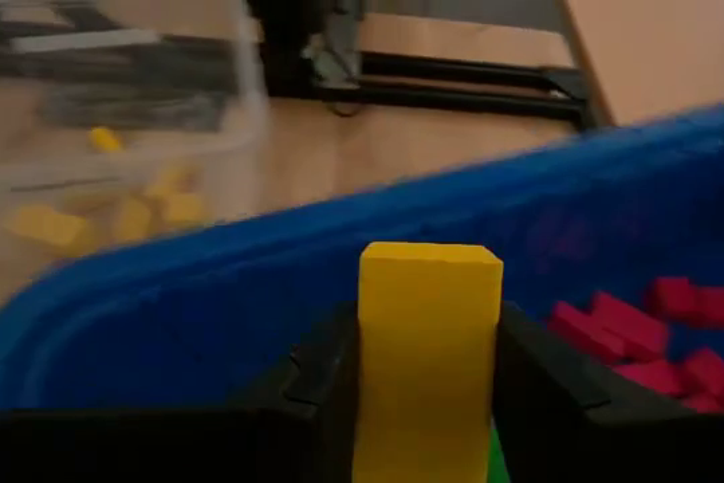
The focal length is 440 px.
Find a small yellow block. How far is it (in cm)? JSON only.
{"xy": [63, 232], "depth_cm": 36.9}
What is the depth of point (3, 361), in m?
0.16
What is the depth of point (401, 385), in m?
0.09
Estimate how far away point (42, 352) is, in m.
0.17
